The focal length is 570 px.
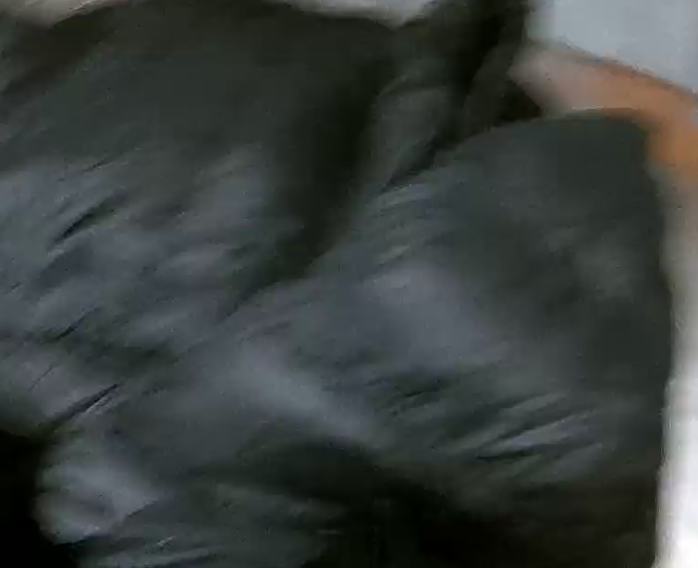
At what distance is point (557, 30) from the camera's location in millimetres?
320

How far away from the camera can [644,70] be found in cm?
30.9

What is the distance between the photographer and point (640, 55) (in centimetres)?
31.1

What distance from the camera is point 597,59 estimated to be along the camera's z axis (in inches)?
12.15

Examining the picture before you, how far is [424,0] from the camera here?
0.338m

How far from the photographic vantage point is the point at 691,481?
153mm

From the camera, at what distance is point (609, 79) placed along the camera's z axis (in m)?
0.295

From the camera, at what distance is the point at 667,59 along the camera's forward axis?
307 mm

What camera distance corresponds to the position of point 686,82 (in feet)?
1.011
